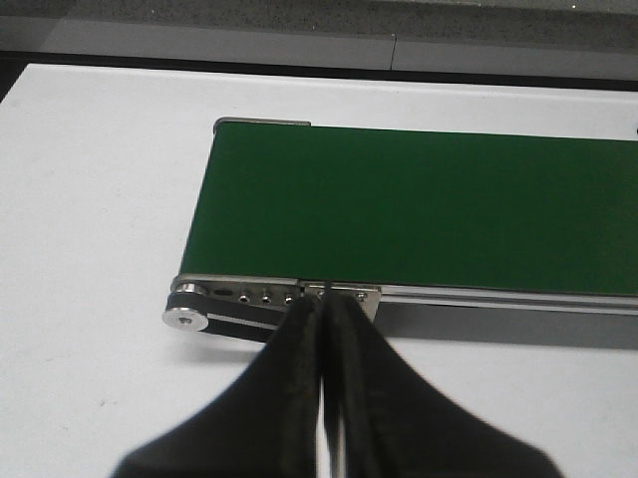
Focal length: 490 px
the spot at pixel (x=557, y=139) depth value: 0.402 meters
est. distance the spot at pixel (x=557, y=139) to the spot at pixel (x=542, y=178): 0.051 meters
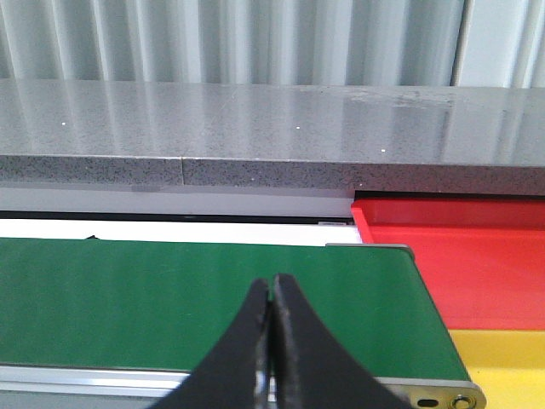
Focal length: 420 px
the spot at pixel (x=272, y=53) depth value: 0.971 meters
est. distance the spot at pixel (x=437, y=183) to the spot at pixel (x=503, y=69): 0.611 meters
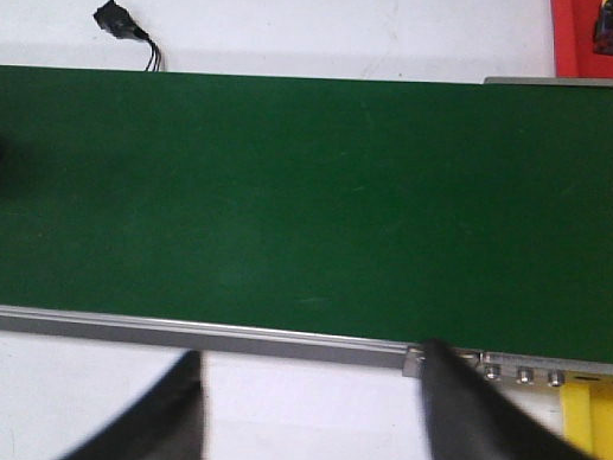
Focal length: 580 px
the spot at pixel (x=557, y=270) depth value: 0.282 meters
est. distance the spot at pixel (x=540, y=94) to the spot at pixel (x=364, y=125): 0.096 meters
